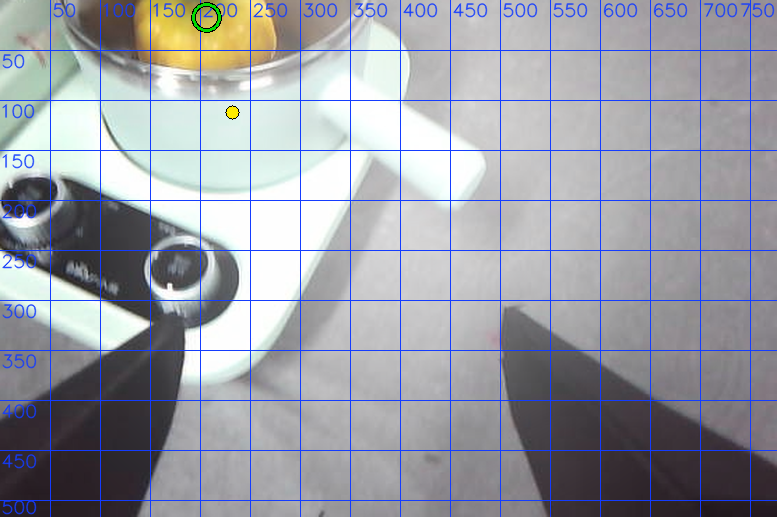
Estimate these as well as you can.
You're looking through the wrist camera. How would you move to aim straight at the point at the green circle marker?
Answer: left: 74 mm, up: 30 mm
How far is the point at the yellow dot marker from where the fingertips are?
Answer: roughly 179 mm
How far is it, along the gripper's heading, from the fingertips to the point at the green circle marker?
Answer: roughly 249 mm
